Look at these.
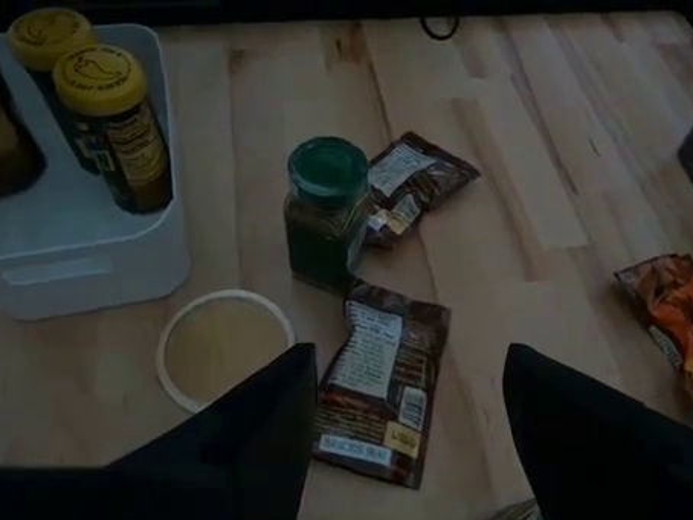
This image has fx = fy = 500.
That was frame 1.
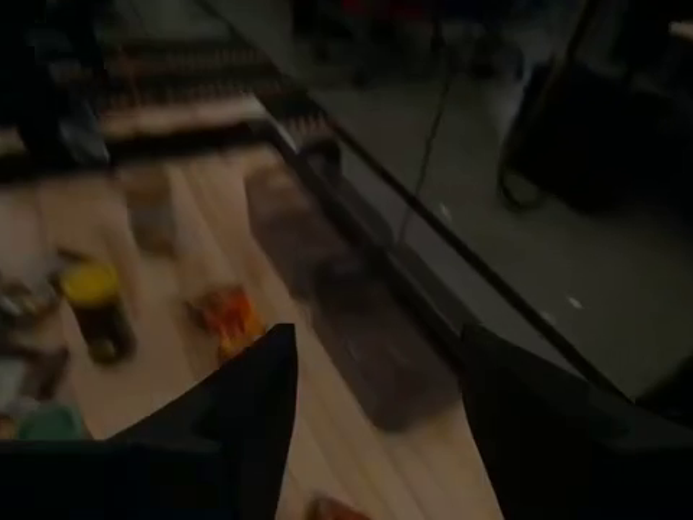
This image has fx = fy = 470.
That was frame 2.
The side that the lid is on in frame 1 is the left.
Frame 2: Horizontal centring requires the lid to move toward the right.
